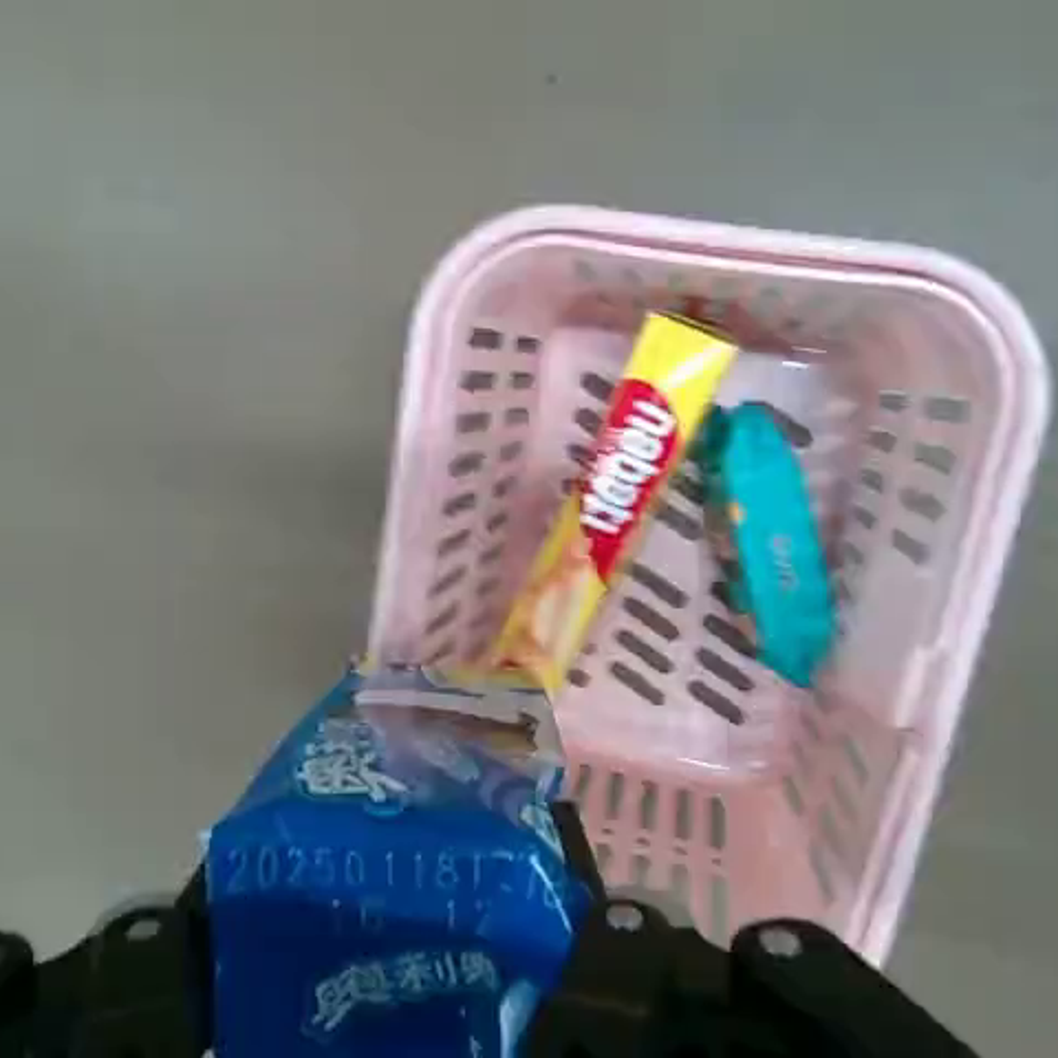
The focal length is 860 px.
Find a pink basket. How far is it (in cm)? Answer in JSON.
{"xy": [481, 378], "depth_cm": 33.3}
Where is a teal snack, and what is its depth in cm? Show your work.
Location: (770, 538)
Endpoints: (741, 405), (799, 686)
Span in the image = √((799 - 741)² + (686 - 405)²) = 287 px
Physical span ≈ 13.2 cm
Depth = focal length × physical span / span in the image = 860 × 13.2 / 287 = 39.6 cm
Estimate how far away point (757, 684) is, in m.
0.438
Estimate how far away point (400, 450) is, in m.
0.308
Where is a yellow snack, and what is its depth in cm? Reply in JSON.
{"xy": [609, 523], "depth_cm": 34.7}
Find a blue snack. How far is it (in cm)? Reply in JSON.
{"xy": [395, 871], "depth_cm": 11.8}
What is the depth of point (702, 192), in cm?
40.3
